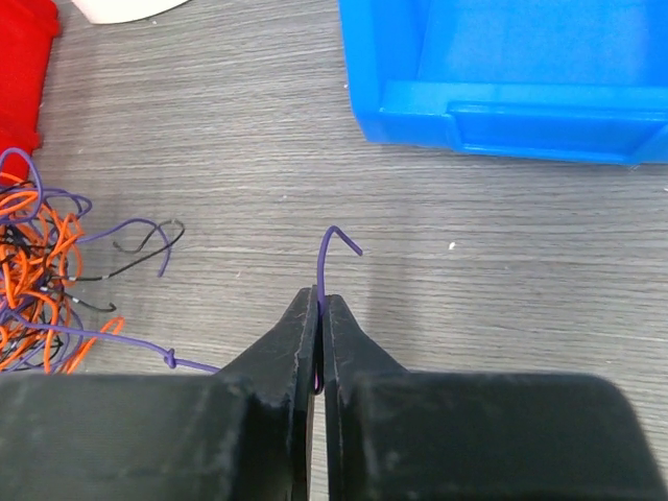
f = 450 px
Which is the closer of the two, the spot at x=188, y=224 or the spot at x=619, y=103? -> spot at x=619, y=103
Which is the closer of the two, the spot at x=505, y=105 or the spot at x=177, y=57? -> spot at x=505, y=105
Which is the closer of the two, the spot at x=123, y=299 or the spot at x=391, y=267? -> spot at x=391, y=267
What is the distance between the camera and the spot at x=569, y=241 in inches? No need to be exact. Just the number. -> 8
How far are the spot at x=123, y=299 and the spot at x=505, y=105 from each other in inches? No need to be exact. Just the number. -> 9
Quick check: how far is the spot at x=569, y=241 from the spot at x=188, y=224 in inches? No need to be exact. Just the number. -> 8
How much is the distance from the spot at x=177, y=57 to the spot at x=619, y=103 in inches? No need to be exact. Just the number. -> 10
